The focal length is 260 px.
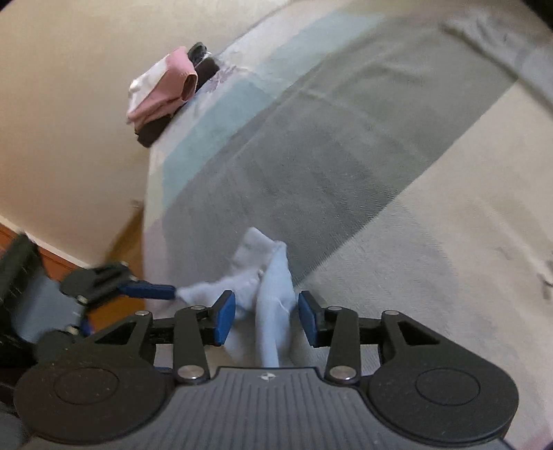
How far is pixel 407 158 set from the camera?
0.15 metres

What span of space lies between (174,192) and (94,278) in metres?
0.19

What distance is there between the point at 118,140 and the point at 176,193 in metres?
1.27

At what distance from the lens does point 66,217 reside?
141.4 centimetres

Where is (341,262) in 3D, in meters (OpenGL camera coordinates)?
(0.045, -0.015, -0.158)

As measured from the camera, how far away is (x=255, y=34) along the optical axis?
1.845 ft

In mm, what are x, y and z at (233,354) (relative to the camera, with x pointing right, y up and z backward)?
(-26, -82, -168)

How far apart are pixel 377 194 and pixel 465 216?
62mm

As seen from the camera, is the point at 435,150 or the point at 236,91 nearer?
the point at 435,150

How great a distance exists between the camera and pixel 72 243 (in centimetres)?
156.0

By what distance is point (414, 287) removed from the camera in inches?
4.86

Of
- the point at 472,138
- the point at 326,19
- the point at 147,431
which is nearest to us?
the point at 147,431

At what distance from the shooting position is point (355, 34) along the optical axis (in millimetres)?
265

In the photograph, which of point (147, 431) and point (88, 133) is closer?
point (147, 431)

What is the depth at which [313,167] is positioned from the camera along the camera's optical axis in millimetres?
208

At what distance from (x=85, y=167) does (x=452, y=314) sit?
1.76 metres

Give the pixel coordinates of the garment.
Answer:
(272, 297)

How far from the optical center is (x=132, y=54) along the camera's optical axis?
0.96 metres
